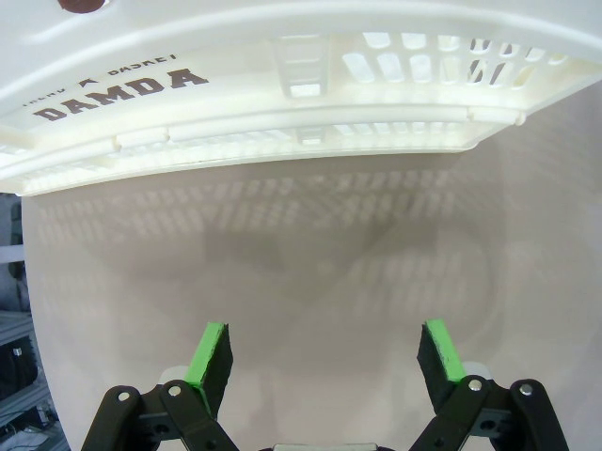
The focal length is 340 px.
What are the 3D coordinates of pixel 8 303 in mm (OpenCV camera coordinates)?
(-1383, 341, 1165)

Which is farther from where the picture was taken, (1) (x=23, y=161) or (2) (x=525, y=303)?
(2) (x=525, y=303)

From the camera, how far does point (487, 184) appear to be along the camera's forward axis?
0.216m

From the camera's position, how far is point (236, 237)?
0.747 ft

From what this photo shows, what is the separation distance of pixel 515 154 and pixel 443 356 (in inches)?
7.36

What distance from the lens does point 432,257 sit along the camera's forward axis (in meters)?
0.220

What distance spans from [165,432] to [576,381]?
1.074ft

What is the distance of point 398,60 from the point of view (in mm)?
96

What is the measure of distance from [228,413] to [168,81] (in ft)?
0.756

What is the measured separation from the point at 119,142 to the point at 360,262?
0.530 ft

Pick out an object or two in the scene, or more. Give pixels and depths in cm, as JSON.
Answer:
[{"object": "basket wall", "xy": [311, 123], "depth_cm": 13.8}]

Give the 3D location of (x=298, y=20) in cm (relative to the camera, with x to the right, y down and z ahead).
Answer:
(0.0, -4.4, 6.2)

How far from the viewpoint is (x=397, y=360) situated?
22.3cm

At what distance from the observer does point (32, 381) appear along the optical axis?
3.164ft

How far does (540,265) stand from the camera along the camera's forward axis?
0.705 ft

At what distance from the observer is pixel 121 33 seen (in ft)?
0.190

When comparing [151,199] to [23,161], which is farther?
[151,199]

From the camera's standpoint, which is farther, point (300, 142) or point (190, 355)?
point (190, 355)
